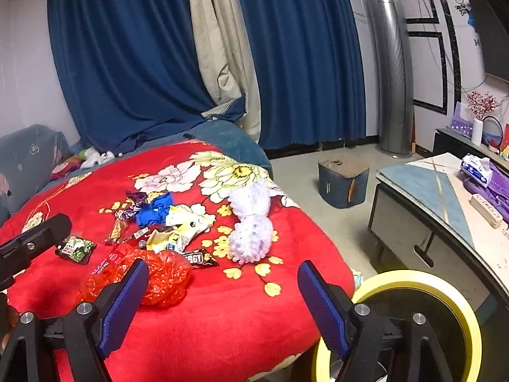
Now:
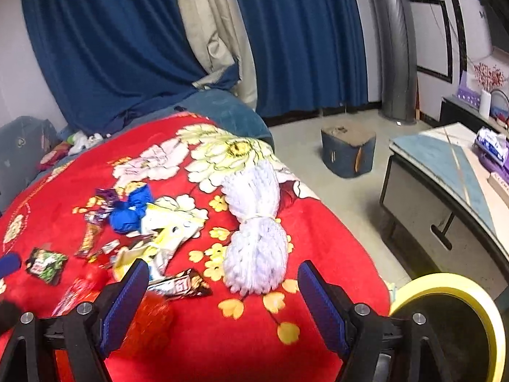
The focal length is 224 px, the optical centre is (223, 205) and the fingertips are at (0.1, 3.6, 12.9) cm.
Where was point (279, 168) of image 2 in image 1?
[272, 187]
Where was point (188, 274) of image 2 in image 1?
[201, 252]
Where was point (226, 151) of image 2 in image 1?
[232, 173]
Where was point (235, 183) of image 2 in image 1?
[237, 194]
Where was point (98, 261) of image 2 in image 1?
[129, 244]
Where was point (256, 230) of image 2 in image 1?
[252, 222]
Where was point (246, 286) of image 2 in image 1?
[243, 256]
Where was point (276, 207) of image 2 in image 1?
[267, 210]
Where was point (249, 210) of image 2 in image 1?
[247, 211]
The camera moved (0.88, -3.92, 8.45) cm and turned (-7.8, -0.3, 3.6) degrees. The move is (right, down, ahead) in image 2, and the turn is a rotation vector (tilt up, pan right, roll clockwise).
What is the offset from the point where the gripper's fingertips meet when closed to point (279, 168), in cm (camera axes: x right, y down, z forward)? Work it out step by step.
Match in image 1: (272, 187)
Lens distortion: small
Without the rotation = (272, 187) rotated by (7.8, 0.3, -3.6) degrees = (272, 153)
Shift in y = 153 − 168 = -15 px
Pixels from centre = 153 − 205 = -52 px
Depth = (focal length × move down − pixels from centre × move ahead) ÷ shift = (224 × (-3.92) − (-52) × 8.45) ÷ (-15) = (-878.08 − (-439.4)) ÷ (-15) = -438.68 ÷ (-15) = 29.2 cm
Right of the camera ≈ 7.6 cm
Down from the camera ≈ -4.9 cm
Offset = (right, down, depth) − fingertips = (7.6, -4.9, 29.2) − (0.1, 3.6, 12.9) = (7.5, -8.5, 16.3) cm
Would closing now pinch that exact spot? no
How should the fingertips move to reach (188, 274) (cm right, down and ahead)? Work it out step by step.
Match in image 1: (201, 252)
Lens distortion: small
Without the rotation = (201, 252) rotated by (7.8, 0.3, -3.6) degrees = (205, 222)
Shift in y = 222 − 274 = -52 px
Pixels from centre = 222 − 205 = 17 px
Depth = (focal length × move down − pixels from centre × move ahead) ÷ shift = (224 × (-3.92) − 17 × 8.45) ÷ (-52) = (-878.08 − 143.65) ÷ (-52) = -1021.73 ÷ (-52) = 19.6 cm
Right of the camera ≈ -3.2 cm
Down from the camera ≈ 6.4 cm
Offset = (right, down, depth) − fingertips = (-3.2, 6.4, 19.6) − (0.1, 3.6, 12.9) = (-3.3, 2.8, 6.7) cm
Would closing now pinch that exact spot? no
